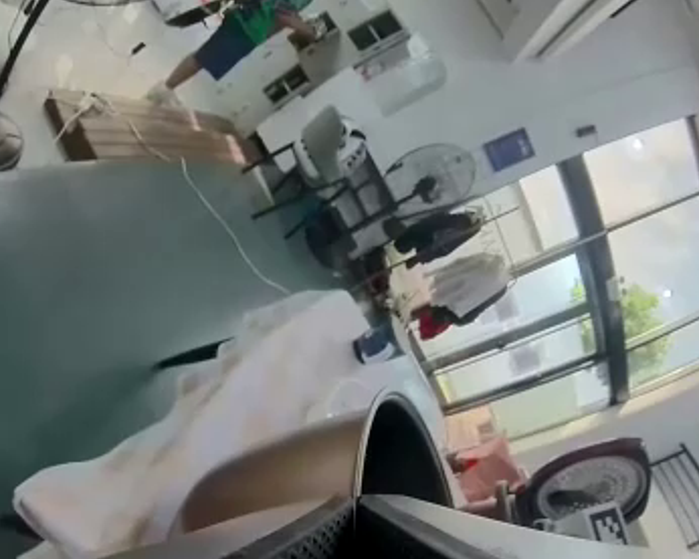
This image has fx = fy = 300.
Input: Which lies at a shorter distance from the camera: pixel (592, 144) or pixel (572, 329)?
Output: pixel (592, 144)
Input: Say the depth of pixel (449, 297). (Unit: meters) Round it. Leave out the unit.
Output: 3.0
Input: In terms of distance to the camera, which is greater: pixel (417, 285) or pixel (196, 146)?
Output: pixel (417, 285)
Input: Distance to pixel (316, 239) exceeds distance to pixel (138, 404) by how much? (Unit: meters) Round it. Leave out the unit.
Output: 1.8
